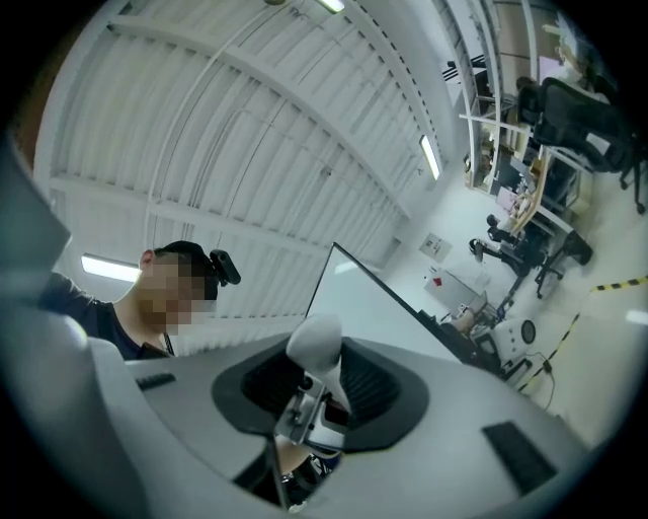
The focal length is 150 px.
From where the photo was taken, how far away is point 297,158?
1.589 m

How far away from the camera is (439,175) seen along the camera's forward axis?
305.0 centimetres

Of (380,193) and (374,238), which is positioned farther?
(374,238)

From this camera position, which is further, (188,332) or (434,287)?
(434,287)

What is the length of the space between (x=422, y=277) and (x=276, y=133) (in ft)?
12.119

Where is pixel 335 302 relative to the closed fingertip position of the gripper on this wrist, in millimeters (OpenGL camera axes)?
(88, -225, -790)

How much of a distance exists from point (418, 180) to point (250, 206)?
362.4cm

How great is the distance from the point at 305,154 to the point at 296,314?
123.55 inches

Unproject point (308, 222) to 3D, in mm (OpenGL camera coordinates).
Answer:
(-202, 494, -2176)

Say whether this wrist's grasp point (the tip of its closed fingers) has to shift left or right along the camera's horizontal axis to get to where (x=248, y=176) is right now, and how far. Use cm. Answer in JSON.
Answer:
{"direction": "left", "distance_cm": 78.2}

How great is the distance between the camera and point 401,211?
3.224 m

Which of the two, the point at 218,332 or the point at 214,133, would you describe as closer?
the point at 214,133

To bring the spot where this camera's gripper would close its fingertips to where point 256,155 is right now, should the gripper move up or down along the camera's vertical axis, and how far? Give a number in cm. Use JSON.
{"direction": "up", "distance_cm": 110.9}

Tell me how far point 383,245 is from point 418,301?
1571mm

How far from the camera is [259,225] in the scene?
5.933ft

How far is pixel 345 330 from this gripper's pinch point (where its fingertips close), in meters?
0.830

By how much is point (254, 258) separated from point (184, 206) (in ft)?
3.597

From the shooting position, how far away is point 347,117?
1.550 meters

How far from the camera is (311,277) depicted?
2919 millimetres

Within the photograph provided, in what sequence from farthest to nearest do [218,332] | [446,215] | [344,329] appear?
[446,215] → [218,332] → [344,329]

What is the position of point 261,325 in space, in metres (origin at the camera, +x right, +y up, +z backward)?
(-1.166, -1.340, -2.687)

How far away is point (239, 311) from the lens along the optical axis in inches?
94.68

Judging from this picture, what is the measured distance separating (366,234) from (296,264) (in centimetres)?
155.5

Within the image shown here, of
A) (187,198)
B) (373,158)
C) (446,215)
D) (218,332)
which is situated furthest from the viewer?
(446,215)

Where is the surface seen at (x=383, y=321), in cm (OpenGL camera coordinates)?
(27.7, -29.7, -63.6)

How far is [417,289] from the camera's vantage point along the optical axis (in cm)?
308.1

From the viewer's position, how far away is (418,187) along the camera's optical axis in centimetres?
316.8
